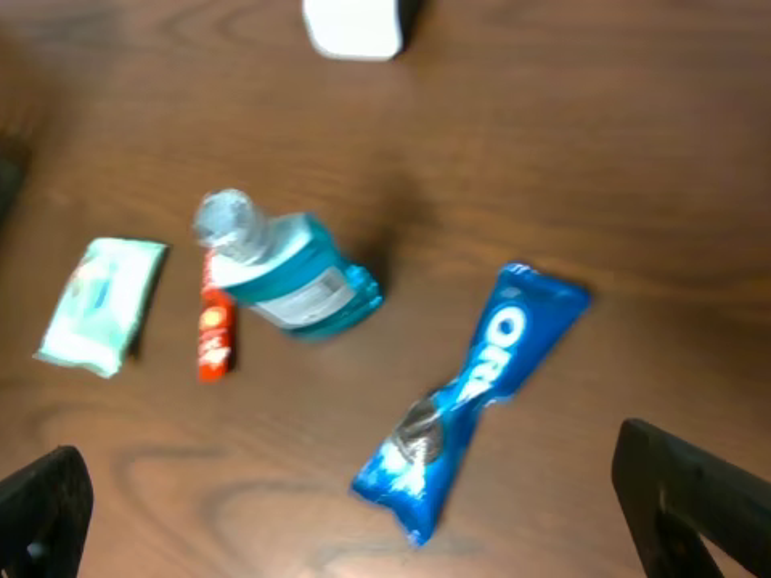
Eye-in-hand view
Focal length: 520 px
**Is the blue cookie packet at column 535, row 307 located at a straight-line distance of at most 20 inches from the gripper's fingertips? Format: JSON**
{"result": true}

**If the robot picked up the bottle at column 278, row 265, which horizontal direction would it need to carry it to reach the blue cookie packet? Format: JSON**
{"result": "right"}

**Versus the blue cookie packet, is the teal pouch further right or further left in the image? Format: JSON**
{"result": "left"}

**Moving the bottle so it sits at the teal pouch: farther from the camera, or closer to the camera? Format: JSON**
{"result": "farther"}

